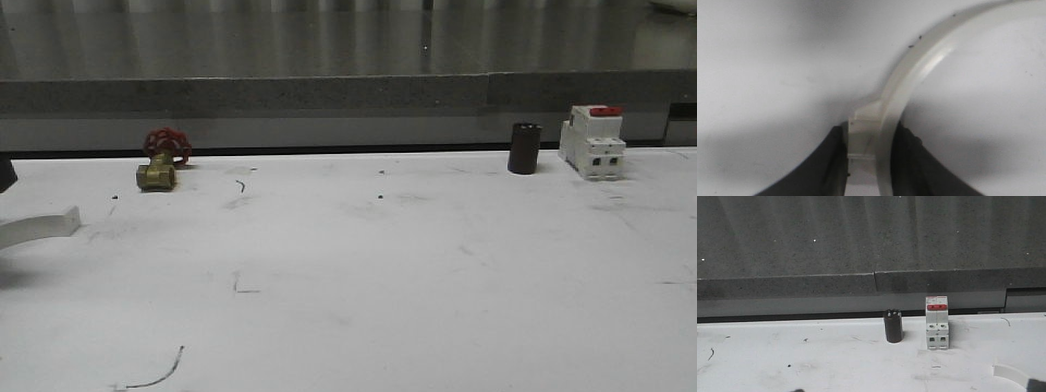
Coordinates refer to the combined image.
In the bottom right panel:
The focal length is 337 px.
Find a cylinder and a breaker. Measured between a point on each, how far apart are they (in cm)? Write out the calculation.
Cylinder: pixel (893, 325), depth ~ 54.7 cm
Breaker: pixel (936, 323), depth ~ 52.8 cm
Offset across the image ~ 6.9 cm
Depth offset = 54.7 - 52.8 = 1.9 cm
Straight-line distance = sqrt(offset across the image**2 + depth offset**2) = sqrt(6.9**2 + 1.9**2) = 7.2 cm
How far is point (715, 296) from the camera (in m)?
0.61
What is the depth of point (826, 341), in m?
0.58
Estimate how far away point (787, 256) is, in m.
0.64
